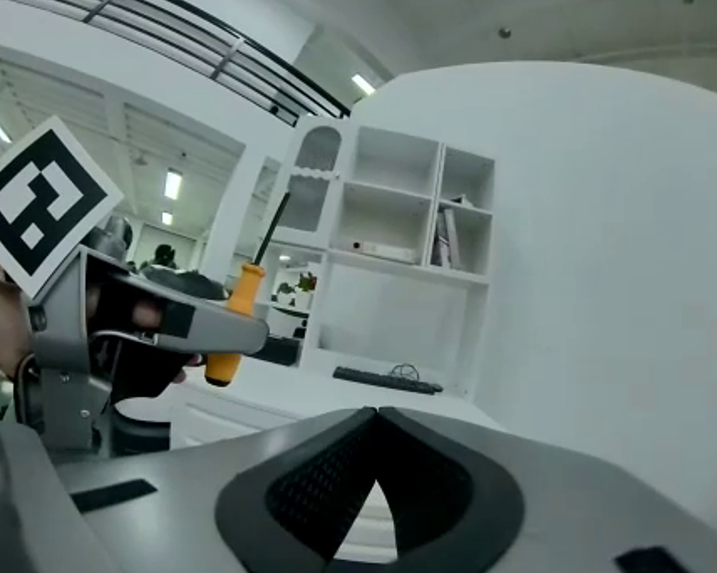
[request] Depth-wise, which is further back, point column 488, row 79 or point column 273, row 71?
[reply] point column 273, row 71
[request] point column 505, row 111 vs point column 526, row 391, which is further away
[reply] point column 505, row 111
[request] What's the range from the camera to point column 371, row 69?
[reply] 2.69 metres
